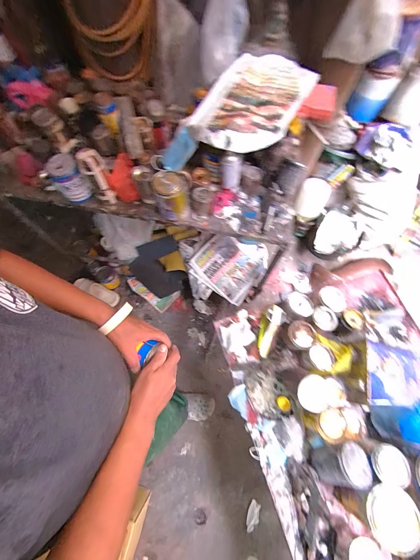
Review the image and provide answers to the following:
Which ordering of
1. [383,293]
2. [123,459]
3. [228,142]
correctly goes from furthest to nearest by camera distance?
[383,293]
[228,142]
[123,459]

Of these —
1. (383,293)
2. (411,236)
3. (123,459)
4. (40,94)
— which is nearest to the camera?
(123,459)

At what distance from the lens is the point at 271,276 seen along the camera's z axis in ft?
4.955

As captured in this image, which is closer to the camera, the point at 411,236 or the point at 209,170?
the point at 209,170

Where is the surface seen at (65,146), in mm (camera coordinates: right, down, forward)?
(-514, -477, 868)

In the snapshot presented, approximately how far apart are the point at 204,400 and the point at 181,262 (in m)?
0.733

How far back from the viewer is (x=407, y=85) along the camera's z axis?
3.693 ft

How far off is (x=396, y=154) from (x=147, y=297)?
59.83 inches

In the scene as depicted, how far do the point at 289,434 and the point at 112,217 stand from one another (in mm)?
1309

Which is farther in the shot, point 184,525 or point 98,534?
point 184,525

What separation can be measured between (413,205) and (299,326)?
147.3 centimetres

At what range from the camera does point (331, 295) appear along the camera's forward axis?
75.7cm

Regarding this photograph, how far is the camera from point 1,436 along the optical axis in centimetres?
21.0

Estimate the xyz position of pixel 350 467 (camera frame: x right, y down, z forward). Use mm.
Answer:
(308, 410, 534)

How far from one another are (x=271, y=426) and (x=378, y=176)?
132.5 cm

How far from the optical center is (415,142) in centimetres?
118.5

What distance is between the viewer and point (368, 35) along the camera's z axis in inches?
29.19

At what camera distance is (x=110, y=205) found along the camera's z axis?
0.890 metres

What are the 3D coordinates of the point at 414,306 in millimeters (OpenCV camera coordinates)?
(1365, 175, 1627)

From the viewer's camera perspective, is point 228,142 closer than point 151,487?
Yes

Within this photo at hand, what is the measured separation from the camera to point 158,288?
57.04 inches

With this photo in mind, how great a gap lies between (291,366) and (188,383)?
0.823m

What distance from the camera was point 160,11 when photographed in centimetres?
103.4
